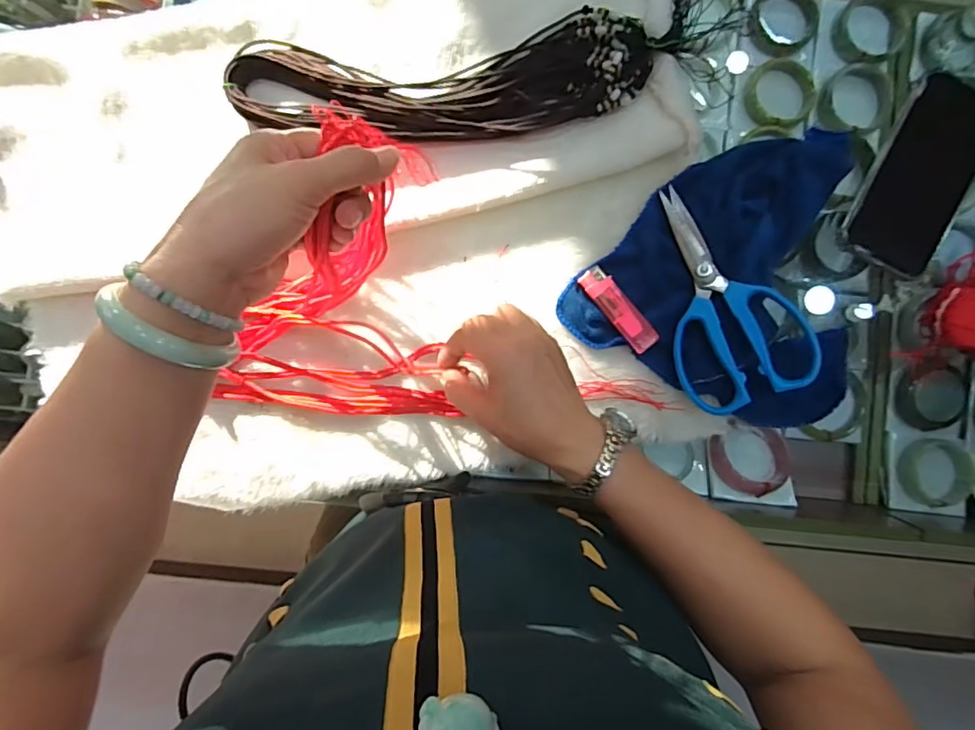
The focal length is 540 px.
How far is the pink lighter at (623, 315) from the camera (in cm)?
43.9
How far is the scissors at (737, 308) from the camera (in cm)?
43.2
